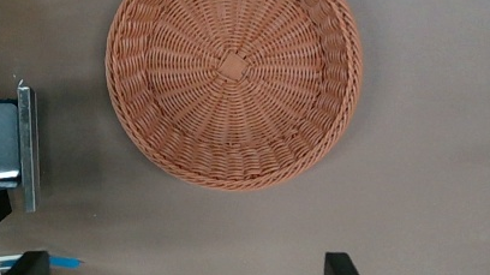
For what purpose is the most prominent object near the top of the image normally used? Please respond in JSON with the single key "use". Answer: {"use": "holding or serving items such as bread or fruit"}
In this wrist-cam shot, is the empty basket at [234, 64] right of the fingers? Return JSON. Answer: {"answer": true}
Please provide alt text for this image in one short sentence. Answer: An empty round brown wicker basket rests on a plain grey surface.
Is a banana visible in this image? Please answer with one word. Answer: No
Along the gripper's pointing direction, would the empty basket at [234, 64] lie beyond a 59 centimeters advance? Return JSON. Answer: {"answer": false}
